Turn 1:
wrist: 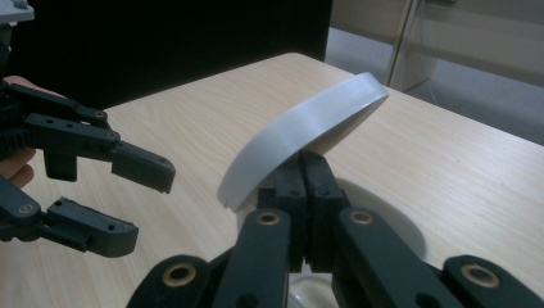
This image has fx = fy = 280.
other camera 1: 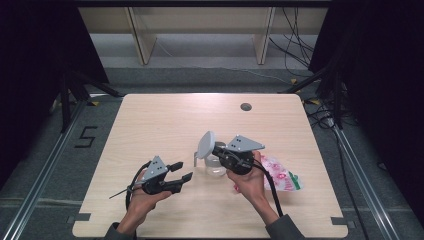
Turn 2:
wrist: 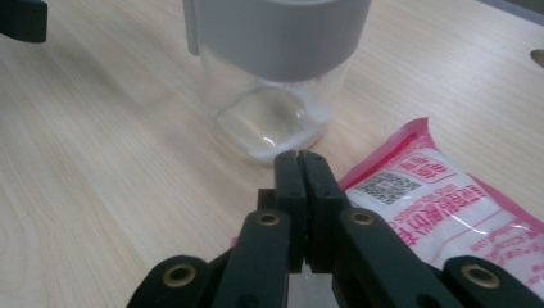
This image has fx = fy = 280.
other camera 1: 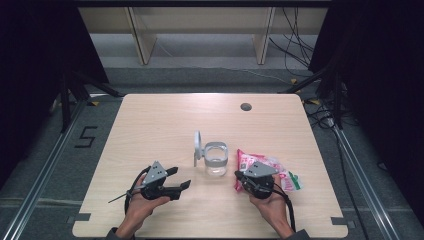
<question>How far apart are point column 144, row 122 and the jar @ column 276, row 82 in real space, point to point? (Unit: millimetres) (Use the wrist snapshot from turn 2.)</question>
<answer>110 mm.</answer>
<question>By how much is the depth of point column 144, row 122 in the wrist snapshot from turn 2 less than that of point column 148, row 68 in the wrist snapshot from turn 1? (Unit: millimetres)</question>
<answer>575 mm.</answer>
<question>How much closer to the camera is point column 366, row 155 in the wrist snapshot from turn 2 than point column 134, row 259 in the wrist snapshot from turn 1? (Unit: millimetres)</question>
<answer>44 mm.</answer>
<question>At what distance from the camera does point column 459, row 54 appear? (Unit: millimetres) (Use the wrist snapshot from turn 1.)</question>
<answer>1439 mm.</answer>
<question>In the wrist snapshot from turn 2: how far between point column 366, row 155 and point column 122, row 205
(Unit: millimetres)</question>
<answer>154 mm.</answer>
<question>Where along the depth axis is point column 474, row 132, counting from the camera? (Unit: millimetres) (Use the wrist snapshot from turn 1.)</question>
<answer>378 mm.</answer>
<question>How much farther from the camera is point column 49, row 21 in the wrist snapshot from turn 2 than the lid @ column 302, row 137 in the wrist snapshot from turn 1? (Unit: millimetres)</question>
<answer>157 mm.</answer>
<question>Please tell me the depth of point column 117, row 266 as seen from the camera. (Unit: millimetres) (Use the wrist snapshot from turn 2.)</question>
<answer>135 mm.</answer>
